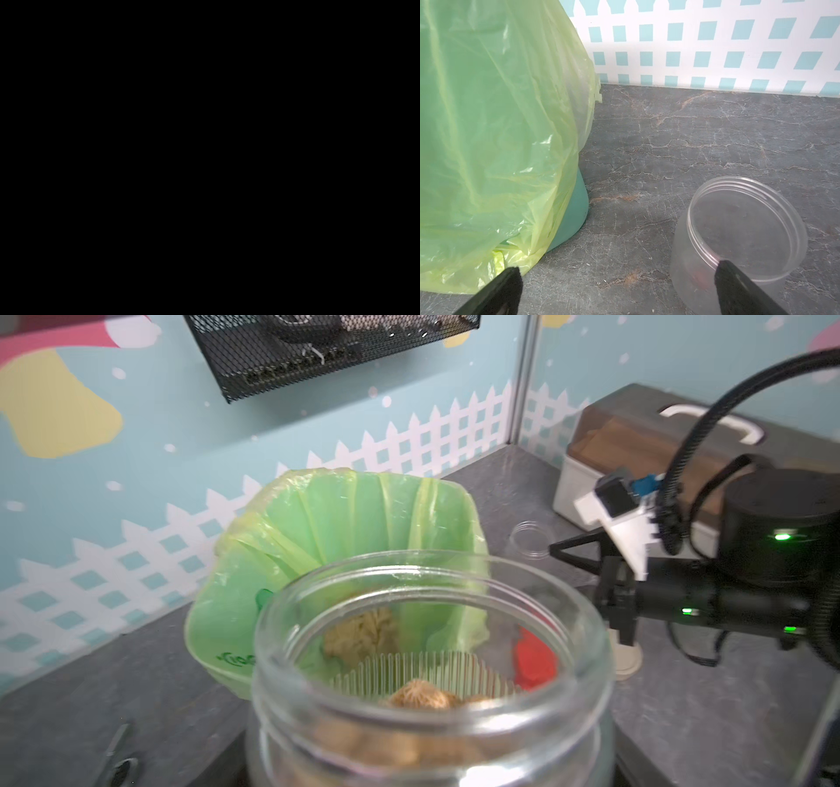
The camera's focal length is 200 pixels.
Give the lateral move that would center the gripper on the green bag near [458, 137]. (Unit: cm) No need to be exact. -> 8cm left
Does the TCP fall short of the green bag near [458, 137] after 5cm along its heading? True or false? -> false
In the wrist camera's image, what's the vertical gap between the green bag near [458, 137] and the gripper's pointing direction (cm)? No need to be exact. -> 6cm up
